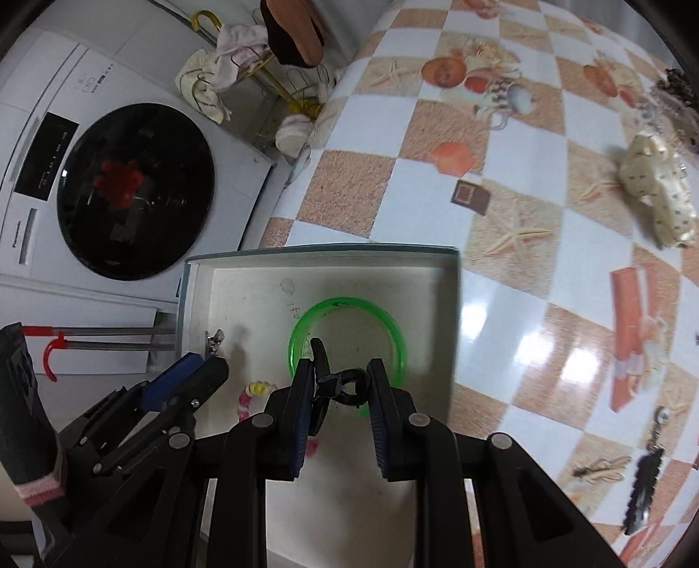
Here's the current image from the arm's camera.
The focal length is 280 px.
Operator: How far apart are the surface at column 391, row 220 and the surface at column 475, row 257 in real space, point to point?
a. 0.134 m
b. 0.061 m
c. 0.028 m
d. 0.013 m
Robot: b. 0.061 m
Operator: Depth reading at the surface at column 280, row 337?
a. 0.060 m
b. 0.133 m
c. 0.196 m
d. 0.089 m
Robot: c. 0.196 m
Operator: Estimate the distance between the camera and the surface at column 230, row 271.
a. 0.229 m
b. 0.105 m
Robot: a. 0.229 m
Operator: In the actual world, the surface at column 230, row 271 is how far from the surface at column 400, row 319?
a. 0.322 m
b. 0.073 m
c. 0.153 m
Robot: c. 0.153 m
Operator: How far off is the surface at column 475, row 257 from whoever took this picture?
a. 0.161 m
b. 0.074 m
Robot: a. 0.161 m
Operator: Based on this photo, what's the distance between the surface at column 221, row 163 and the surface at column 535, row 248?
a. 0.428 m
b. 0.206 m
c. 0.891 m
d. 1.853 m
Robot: c. 0.891 m
